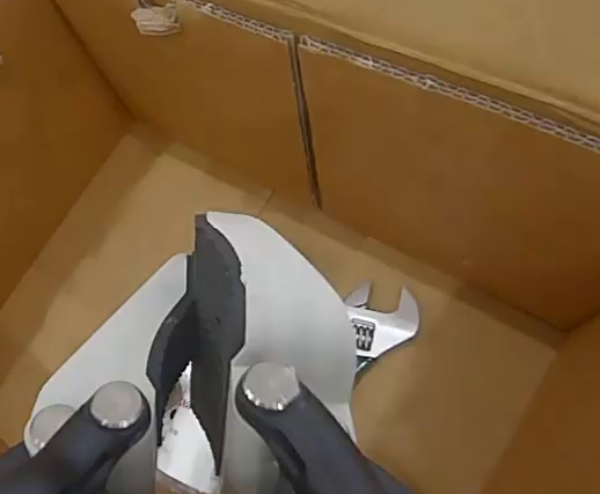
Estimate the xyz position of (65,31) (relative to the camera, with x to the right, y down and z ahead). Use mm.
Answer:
(-128, -116, 287)

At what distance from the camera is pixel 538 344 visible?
0.300 m

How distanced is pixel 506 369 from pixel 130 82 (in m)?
0.254

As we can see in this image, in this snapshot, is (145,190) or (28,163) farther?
(145,190)

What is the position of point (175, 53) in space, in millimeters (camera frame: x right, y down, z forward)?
(-59, -89, 254)

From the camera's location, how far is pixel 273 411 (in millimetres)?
85

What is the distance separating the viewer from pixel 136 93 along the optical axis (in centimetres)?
32.2

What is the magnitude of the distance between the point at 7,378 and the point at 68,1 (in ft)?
0.734

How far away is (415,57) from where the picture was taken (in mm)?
183

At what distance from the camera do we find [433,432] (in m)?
0.290

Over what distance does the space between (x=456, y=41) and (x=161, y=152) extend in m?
0.234

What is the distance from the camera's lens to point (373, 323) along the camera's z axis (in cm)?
30.5

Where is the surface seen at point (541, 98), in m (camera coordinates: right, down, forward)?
(0.069, -0.042, 0.174)

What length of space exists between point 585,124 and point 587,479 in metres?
0.100

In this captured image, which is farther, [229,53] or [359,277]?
[359,277]

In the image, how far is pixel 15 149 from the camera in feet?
0.955

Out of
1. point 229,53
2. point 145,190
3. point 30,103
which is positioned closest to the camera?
point 229,53

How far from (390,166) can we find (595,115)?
0.303 ft

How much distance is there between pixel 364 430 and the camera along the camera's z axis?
0.293 metres

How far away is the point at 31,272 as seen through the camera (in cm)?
34.4

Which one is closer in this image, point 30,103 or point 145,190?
point 30,103

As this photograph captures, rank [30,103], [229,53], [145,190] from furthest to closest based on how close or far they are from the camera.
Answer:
1. [145,190]
2. [30,103]
3. [229,53]

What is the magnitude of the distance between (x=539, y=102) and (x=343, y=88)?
7.0 cm
